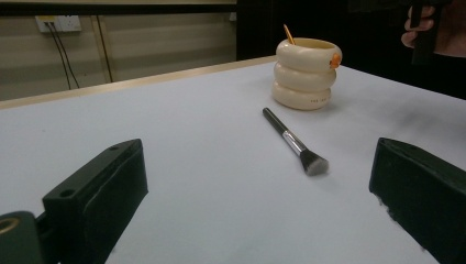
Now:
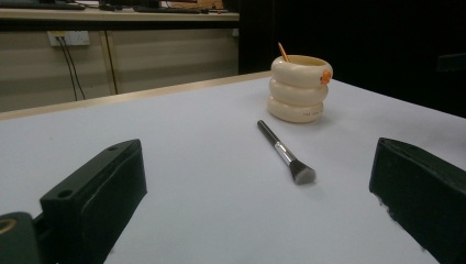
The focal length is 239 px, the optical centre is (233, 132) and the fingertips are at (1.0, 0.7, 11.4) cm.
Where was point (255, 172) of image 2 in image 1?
[264, 163]
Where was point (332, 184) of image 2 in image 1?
[345, 174]
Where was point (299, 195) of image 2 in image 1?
[310, 187]
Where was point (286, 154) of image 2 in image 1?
[295, 144]
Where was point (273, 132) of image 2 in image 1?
[280, 120]
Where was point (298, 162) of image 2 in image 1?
[309, 152]
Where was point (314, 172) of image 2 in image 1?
[327, 162]
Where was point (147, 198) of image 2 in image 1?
[149, 197]
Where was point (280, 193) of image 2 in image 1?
[292, 185]
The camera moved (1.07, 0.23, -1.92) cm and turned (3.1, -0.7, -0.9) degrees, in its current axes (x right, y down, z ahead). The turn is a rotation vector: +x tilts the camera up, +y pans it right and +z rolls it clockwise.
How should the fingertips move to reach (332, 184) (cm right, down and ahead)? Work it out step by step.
In image 1: (345, 174)
Lens distortion: small
Without the rotation = (345, 174) rotated by (-3.1, 0.7, 0.9) degrees = (349, 190)
Shift in x = 349 − 332 = 17 px
Pixels from centre = 349 − 233 = 116 px
Depth = (focal length × move right − pixels from centre × move ahead) / shift = (239 × 1.07 − 116 × (-1.92)) / 17 = (255.73 − (-222.72)) / 17 = 478.45 / 17 = 28.1 cm
Right of the camera = (x − centre x) × depth / focal length = (332 − 233) × 28.1 / 239 = 11.6 cm
Down from the camera = (y − centre y) × depth / focal length = (184 − 132) × 28.1 / 239 = 6.1 cm
Offset = (right, down, depth) − fingertips = (11.6, 6.1, 28.1) − (1.0, 0.7, 11.4) = (10.6, 5.4, 16.7) cm
Between the fingers? no
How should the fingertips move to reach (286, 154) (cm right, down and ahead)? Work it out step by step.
In image 1: (295, 144)
Lens distortion: small
Without the rotation = (295, 144) rotated by (-3.1, 0.7, 0.9) degrees = (298, 158)
Shift in x = 298 − 286 = 12 px
Pixels from centre = 298 − 233 = 65 px
Depth = (focal length × move right − pixels from centre × move ahead) / shift = (239 × 1.07 − 65 × (-1.92)) / 12 = (255.73 − (-124.8)) / 12 = 380.53 / 12 = 31.7 cm
Right of the camera = (x − centre x) × depth / focal length = (286 − 233) × 31.7 / 239 = 7.0 cm
Down from the camera = (y − centre y) × depth / focal length = (154 − 132) × 31.7 / 239 = 2.9 cm
Offset = (right, down, depth) − fingertips = (7.0, 2.9, 31.7) − (1.0, 0.7, 11.4) = (6.0, 2.2, 20.3) cm
Between the fingers? no
